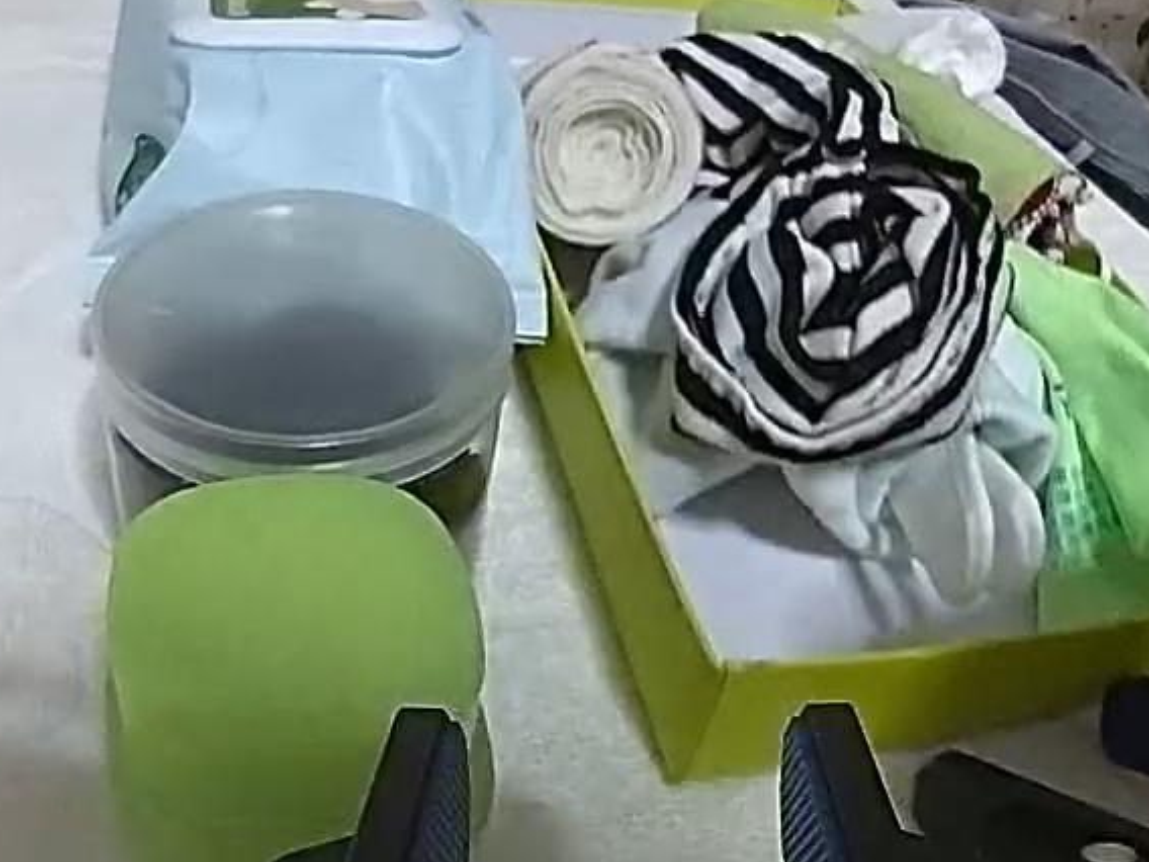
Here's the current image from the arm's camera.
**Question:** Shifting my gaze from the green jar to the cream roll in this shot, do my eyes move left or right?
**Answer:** Right

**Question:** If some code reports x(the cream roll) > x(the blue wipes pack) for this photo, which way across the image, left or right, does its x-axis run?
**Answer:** Right

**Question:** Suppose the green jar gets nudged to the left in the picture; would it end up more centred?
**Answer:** No

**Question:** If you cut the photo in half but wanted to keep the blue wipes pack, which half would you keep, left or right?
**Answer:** Left

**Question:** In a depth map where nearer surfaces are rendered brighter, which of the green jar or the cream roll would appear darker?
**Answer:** The cream roll

